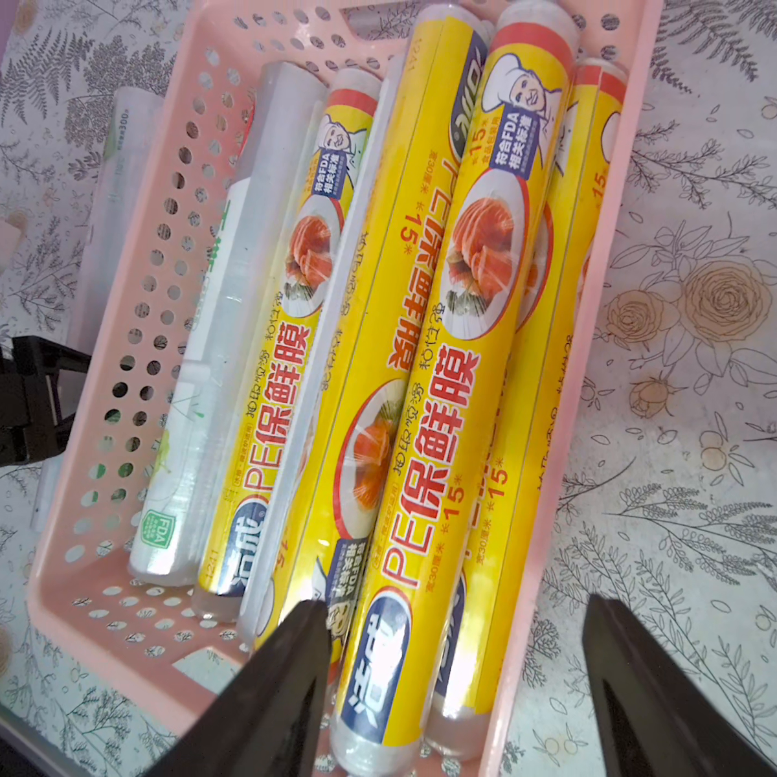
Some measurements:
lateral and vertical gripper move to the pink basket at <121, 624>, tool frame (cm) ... left by 17.6, down by 12.2
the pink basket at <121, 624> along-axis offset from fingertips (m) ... 0.088
